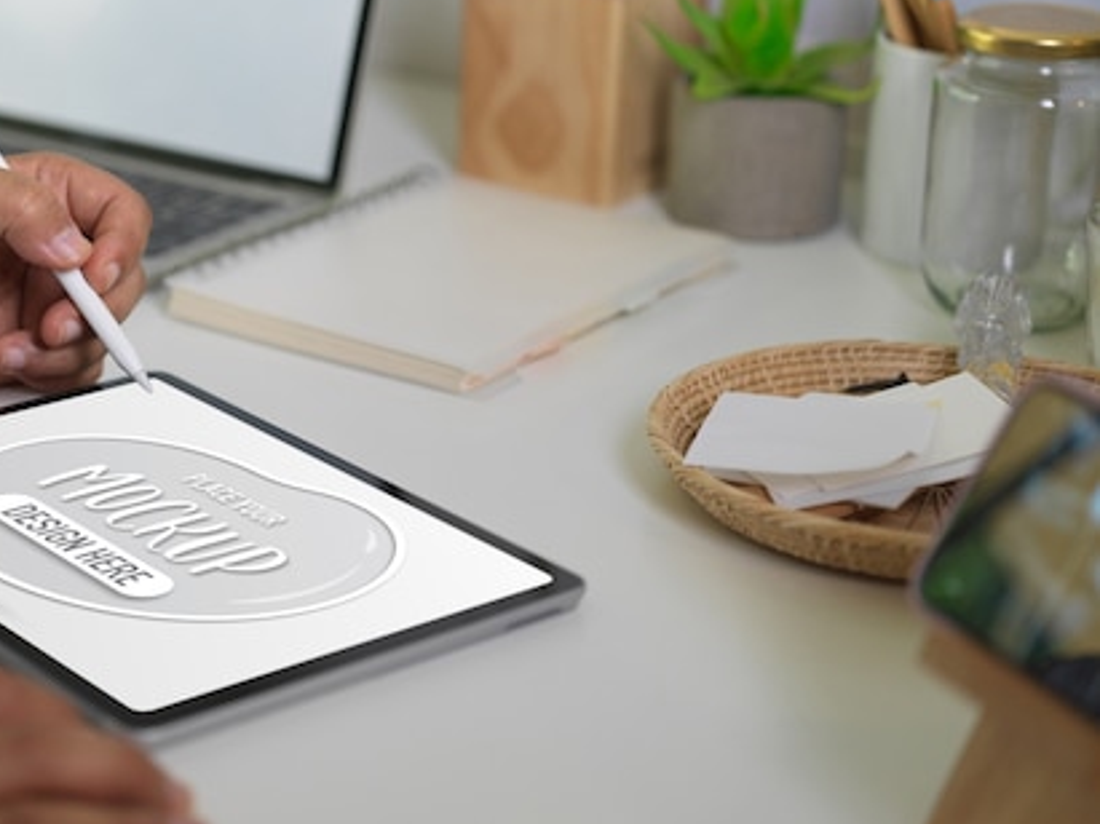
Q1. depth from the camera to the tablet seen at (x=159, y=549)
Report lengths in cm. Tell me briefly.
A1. The tablet seen at (x=159, y=549) sits about 113 cm away.

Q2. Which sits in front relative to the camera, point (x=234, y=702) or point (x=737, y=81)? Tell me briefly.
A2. Point (x=234, y=702) is closer to the camera.

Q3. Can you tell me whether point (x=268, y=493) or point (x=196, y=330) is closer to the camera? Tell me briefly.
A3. It's point (x=268, y=493).

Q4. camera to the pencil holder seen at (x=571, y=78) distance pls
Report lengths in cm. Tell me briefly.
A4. Depth: 149 cm.

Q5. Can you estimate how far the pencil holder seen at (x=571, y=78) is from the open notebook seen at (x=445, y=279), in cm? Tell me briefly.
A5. Best guess: 16 cm.

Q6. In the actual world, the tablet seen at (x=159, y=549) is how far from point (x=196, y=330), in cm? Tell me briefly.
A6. Close to 25 cm.

